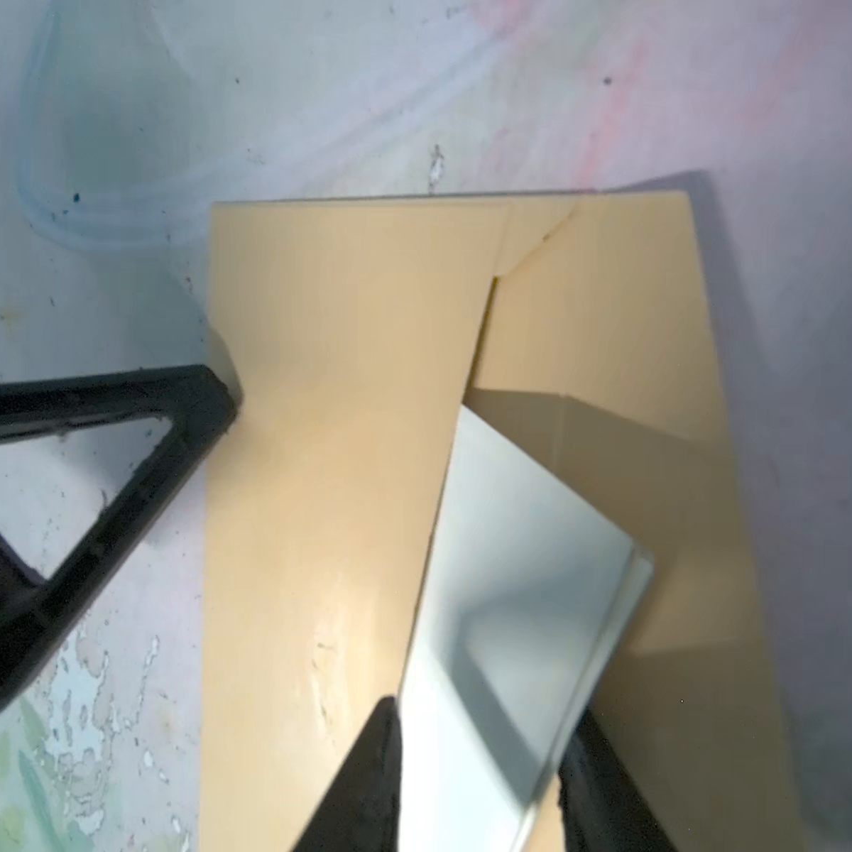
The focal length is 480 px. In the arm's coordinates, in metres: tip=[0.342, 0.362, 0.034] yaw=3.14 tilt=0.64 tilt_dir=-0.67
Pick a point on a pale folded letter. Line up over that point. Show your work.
Pale folded letter: pixel (509, 590)
Going straight down, the gripper lands at: (478, 708)
Offset right in the image: about 0.006 m
Offset up in the image: about 0.024 m
Image right, in the arm's axes = (cos(yaw), sin(yaw)) = (cos(3.14), sin(3.14)) = (-1.000, 0.002)
Image up, in the arm's axes = (-sin(yaw), cos(yaw)) = (-0.002, -1.000)
Move = offset right * image right + offset up * image up = 0.006 * (-1.000, 0.002) + 0.024 * (-0.002, -1.000) = (-0.006, -0.024) m
Goal = tip + move = (0.342, 0.362) + (-0.006, -0.024) = (0.336, 0.338) m
Length of the move = sqrt((-0.006)^2 + (-0.024)^2) = 0.025 m
Lined up already (within 0.02 m)? 0.025 >= 0.02, so no
